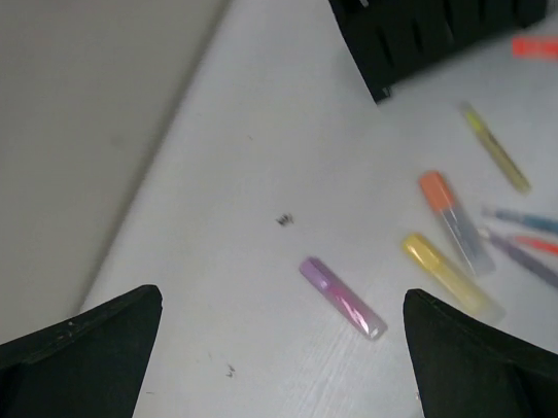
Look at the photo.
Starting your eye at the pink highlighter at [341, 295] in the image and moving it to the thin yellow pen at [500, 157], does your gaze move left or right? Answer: right
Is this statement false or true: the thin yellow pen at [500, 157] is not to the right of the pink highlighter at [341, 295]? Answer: false
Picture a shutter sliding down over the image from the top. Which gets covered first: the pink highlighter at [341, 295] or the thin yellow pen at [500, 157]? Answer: the thin yellow pen
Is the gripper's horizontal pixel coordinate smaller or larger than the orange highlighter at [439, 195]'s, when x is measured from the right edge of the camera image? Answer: larger
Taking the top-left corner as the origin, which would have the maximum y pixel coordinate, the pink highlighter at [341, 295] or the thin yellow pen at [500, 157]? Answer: the pink highlighter
